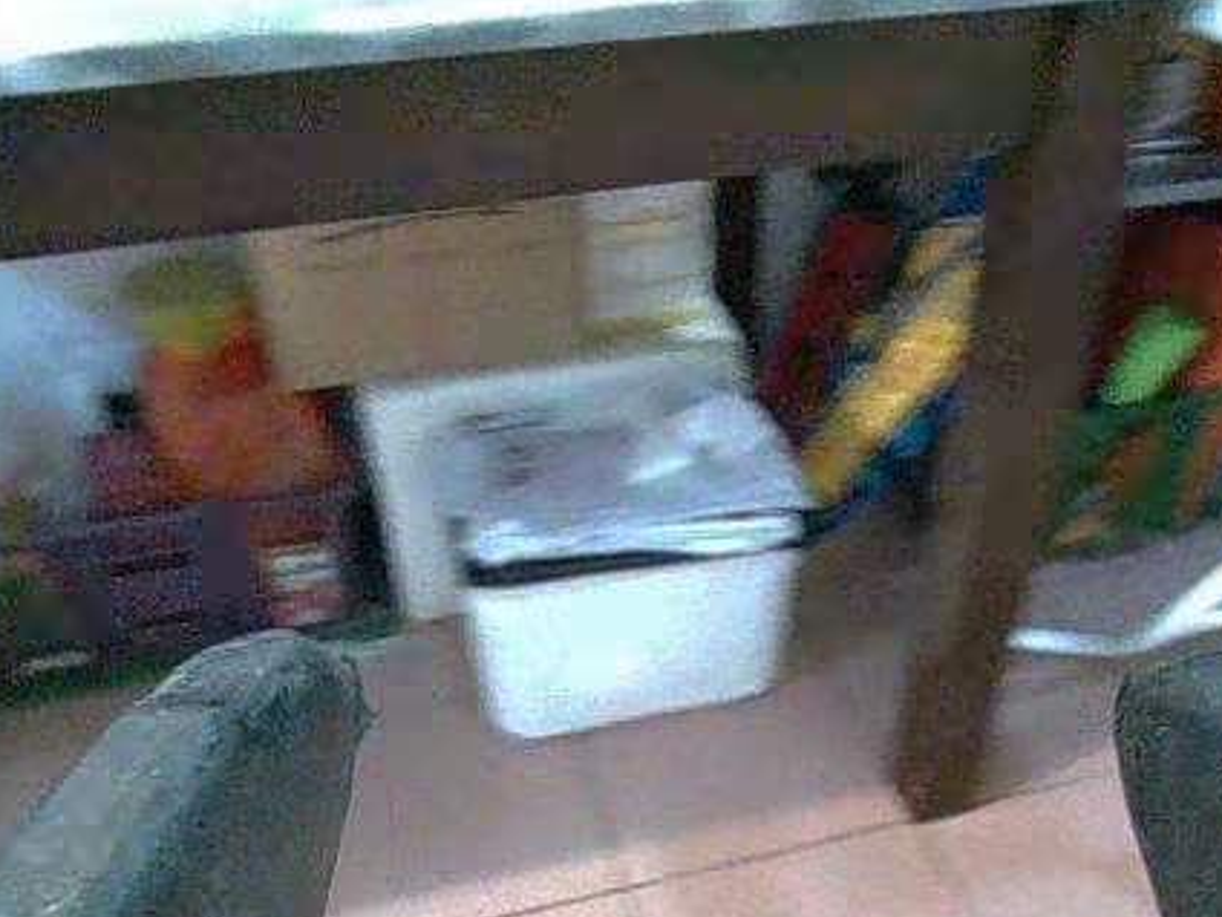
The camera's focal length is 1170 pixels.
what's the real distance the table leg @ (1056, 185) to the white bin @ (652, 638)
=> About 513 mm, straight-line.
